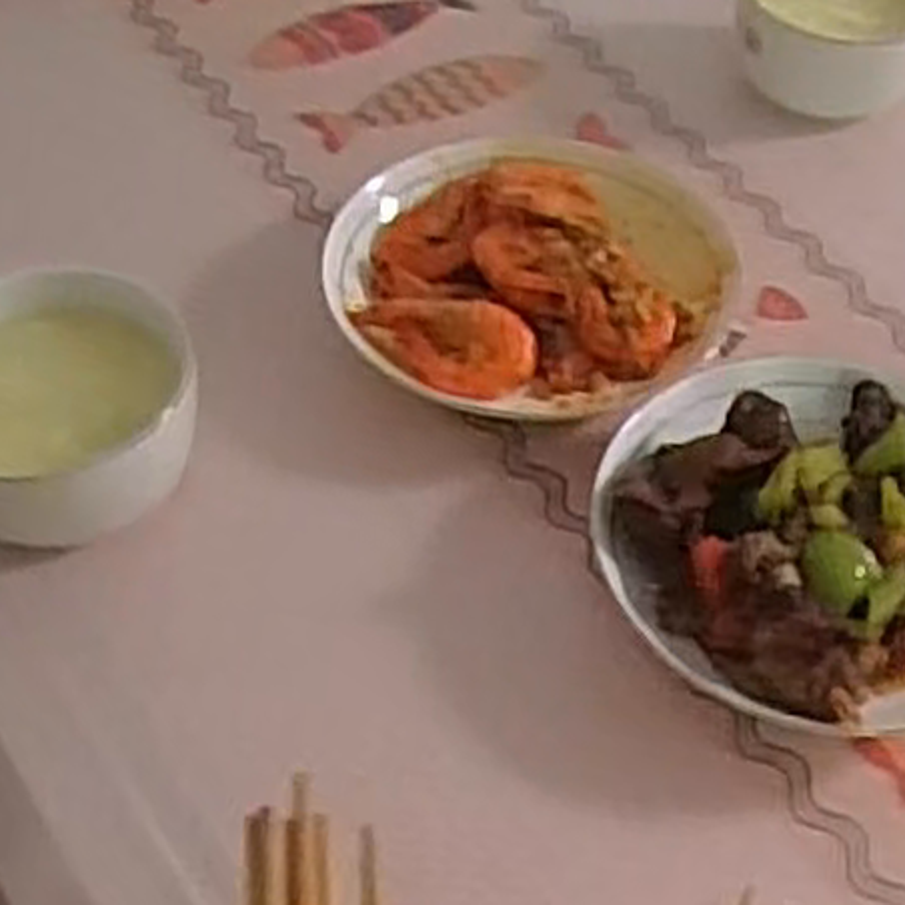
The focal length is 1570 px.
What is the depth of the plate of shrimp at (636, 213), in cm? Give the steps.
Edges: (320, 278), (742, 278)
Real span ≈ 21.6 cm
Span in the image = 742 − 320 = 422 px
Depth = focal length × real span / span in the image = 1570 × 21.6 / 422 = 80.4 cm
